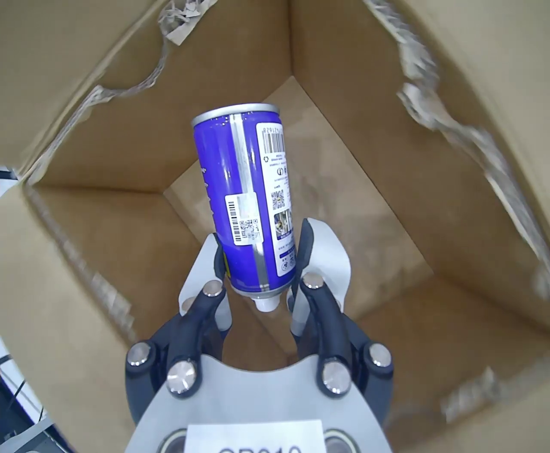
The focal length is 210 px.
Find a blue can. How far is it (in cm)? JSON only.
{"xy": [239, 142], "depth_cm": 8.9}
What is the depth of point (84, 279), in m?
0.135
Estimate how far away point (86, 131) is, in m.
0.139
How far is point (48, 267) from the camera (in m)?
0.136
